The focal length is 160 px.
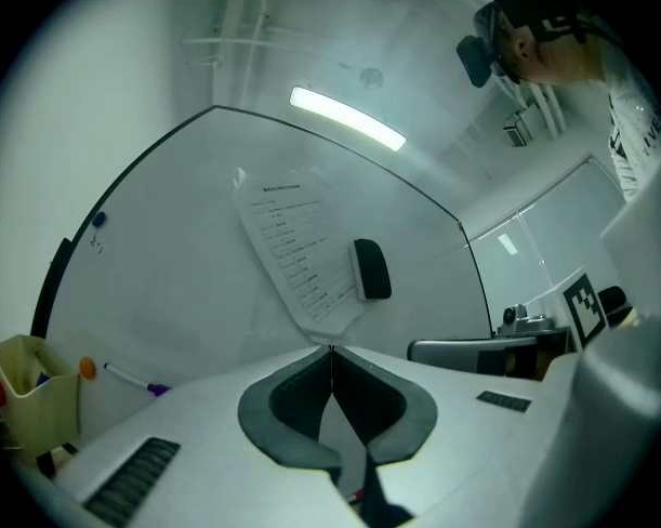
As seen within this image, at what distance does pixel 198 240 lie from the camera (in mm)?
200

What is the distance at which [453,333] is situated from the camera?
356 mm

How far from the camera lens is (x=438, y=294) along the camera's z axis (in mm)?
387

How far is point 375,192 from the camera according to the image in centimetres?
45.5

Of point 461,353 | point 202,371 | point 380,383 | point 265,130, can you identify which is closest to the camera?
point 380,383

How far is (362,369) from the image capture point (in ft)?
0.235

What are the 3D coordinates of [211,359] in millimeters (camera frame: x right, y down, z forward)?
(-154, 124, 164)

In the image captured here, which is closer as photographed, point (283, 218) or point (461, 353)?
point (461, 353)

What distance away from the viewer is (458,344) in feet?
0.330

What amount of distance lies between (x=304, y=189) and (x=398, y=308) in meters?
0.313

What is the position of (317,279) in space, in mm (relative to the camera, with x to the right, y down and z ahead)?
(-20, 25, 254)

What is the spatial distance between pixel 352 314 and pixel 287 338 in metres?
0.109

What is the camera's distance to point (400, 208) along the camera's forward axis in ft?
1.578

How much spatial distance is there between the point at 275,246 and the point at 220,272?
89 millimetres

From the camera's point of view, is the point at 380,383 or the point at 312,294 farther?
the point at 312,294

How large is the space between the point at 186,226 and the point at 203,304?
12.4 centimetres

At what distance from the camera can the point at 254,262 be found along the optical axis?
227mm

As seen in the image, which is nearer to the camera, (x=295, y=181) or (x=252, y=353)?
(x=252, y=353)

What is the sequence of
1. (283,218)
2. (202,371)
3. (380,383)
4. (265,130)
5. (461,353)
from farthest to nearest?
(265,130) > (283,218) > (202,371) > (461,353) > (380,383)

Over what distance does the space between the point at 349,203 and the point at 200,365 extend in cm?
40.9

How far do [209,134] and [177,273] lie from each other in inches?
14.37

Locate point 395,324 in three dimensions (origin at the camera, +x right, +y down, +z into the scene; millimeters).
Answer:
(125, 116, 291)

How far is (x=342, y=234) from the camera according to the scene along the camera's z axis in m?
0.316
